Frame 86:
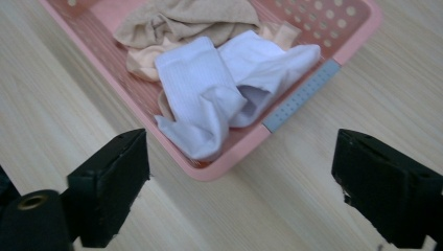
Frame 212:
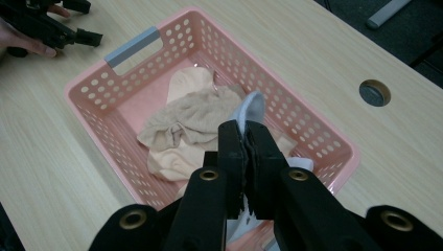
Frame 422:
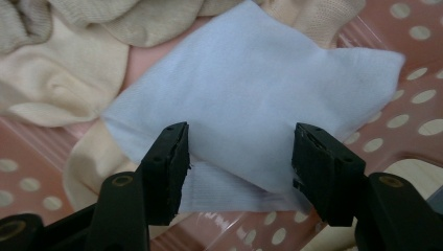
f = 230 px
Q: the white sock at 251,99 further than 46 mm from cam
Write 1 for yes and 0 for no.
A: 1
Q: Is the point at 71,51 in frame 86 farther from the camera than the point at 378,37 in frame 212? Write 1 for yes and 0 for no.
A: 0
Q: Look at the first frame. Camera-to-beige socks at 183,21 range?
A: 262 mm.
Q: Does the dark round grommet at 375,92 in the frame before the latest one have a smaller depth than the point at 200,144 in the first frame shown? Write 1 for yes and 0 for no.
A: 0
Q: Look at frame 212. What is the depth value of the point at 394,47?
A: 1168 mm.
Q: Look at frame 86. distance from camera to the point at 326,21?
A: 233 mm.
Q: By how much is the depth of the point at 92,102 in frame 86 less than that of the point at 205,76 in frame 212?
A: 92 mm.
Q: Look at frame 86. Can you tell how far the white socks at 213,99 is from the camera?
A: 202 mm.
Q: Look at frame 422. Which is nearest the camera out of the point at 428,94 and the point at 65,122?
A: The point at 428,94.
